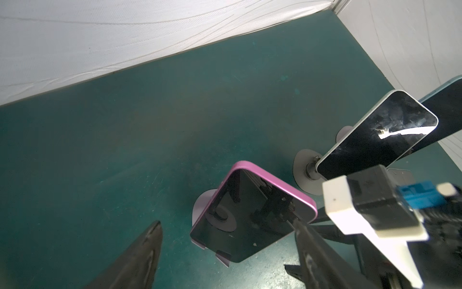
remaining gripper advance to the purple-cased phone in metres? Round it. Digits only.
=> 0.03
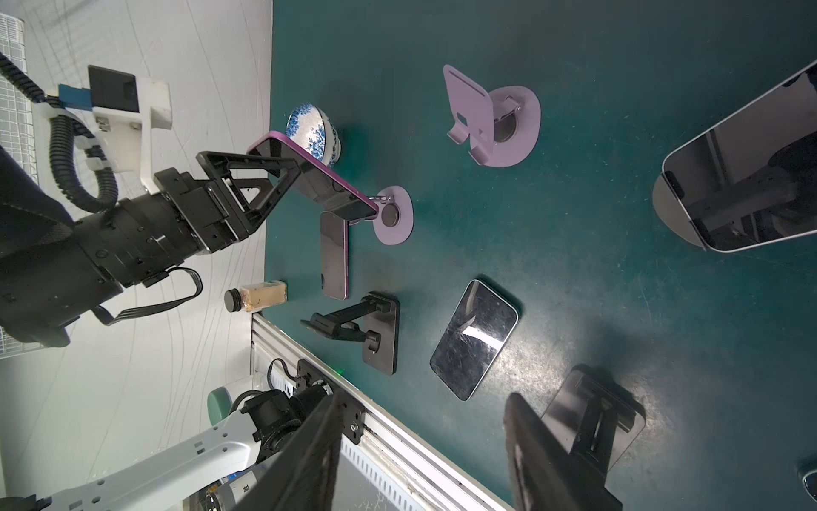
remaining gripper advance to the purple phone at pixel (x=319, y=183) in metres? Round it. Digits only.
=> 0.26
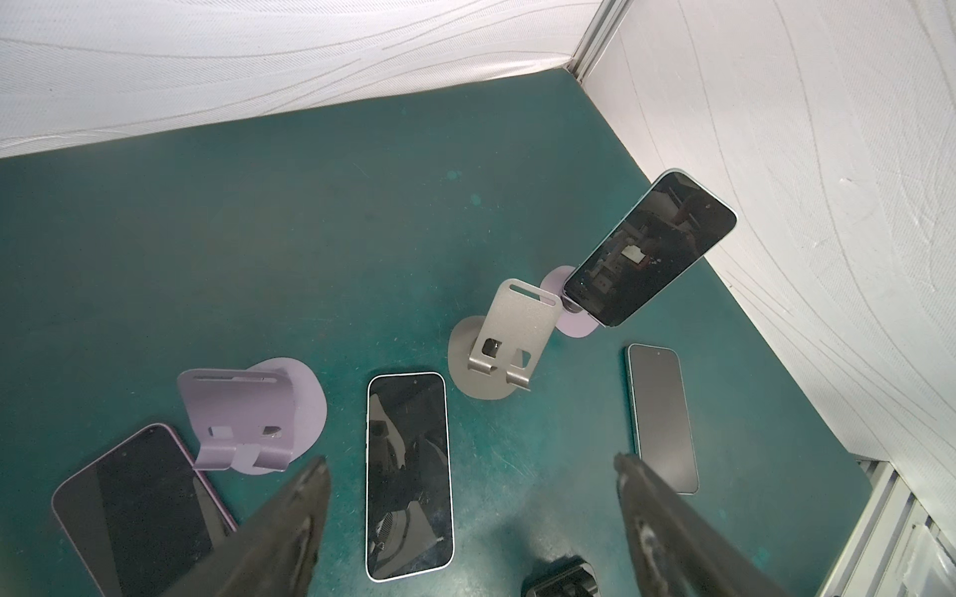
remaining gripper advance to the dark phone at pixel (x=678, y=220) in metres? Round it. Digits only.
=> 0.21
